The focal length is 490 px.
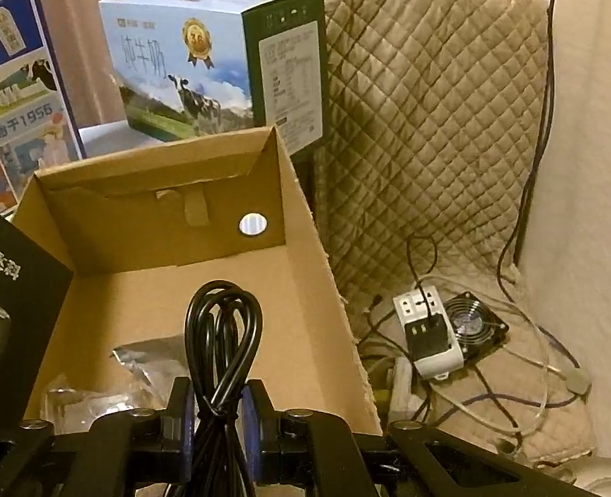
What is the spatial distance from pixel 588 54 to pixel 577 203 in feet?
0.769

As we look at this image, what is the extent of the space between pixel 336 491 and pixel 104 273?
0.436 metres

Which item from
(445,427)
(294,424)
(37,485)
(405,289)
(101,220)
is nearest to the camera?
(37,485)

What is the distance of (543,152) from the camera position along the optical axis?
78.1 cm

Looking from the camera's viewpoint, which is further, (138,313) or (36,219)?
(138,313)

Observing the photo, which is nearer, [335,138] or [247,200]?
[247,200]

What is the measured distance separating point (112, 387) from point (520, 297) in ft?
2.426

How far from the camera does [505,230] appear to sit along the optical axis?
0.851 metres

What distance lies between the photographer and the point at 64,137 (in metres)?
0.550

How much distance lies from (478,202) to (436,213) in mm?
79

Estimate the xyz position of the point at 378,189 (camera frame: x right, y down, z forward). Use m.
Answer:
(0.115, -0.092, 0.769)

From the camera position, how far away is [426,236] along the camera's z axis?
84.9cm

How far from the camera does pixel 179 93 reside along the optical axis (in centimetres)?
55.4

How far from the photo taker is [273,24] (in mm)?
459

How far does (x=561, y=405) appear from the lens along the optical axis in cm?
68.2

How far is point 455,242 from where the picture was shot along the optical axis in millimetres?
863

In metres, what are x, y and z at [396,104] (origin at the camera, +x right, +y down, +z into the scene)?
(0.137, -0.208, 0.690)
